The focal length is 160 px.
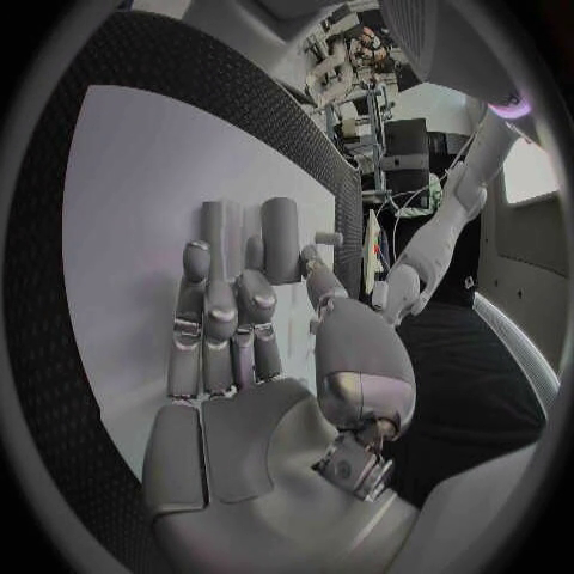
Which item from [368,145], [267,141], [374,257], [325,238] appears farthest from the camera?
[374,257]

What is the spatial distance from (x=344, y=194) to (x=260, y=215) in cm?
33.9

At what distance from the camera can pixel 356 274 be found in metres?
0.529

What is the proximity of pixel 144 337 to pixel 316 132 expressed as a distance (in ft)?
1.176

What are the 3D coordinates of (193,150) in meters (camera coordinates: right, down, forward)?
(-0.073, -0.088, 0.100)

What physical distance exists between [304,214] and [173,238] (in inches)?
7.15

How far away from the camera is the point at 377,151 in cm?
82.1

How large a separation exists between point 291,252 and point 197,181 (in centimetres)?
9.1

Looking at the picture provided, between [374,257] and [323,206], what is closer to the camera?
[323,206]

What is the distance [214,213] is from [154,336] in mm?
88

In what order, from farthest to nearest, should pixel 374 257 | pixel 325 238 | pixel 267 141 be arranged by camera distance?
pixel 374 257
pixel 325 238
pixel 267 141

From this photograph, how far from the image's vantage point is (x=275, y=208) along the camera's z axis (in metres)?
0.126

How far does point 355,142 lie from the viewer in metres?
0.918

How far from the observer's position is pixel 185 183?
101mm

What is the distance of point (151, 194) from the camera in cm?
8.2

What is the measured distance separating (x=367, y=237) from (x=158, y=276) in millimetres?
1278

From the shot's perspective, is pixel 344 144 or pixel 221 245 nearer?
pixel 221 245

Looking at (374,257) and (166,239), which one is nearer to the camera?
(166,239)

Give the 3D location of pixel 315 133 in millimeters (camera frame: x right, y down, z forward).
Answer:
(61, -235, 252)

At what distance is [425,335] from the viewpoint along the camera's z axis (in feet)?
3.929

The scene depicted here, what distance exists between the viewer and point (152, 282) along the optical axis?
9.1 cm

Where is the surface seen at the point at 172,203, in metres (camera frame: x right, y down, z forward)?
(-0.081, -0.049, 0.096)

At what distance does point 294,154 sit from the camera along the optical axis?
20.5 centimetres
